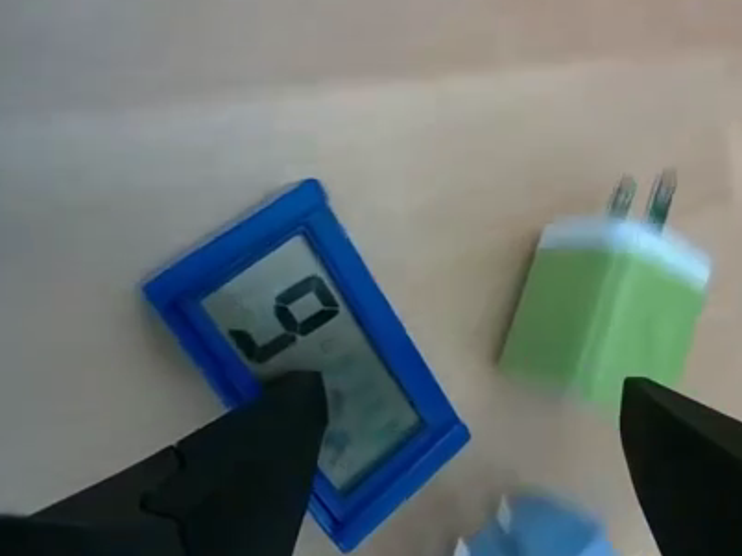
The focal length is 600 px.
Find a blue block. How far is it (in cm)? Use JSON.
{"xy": [305, 353], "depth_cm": 10.6}
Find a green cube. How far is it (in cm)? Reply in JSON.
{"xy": [610, 318], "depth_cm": 12.2}
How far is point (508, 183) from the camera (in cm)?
12.7
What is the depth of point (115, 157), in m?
0.09
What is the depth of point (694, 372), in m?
0.16
